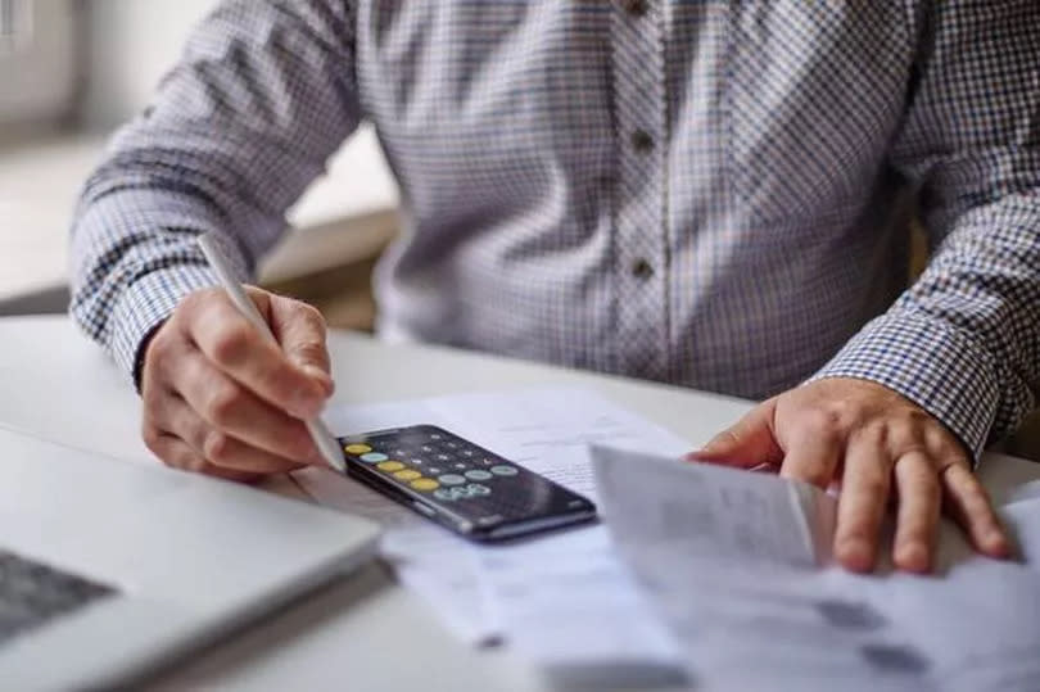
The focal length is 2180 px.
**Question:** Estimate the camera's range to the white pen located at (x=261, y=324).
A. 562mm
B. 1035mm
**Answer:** B

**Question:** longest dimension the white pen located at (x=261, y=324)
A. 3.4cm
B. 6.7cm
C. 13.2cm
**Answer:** C

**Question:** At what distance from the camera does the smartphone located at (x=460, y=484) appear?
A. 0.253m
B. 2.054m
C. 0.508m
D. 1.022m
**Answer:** D

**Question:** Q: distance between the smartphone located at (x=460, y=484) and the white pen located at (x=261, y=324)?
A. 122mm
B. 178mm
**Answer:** A

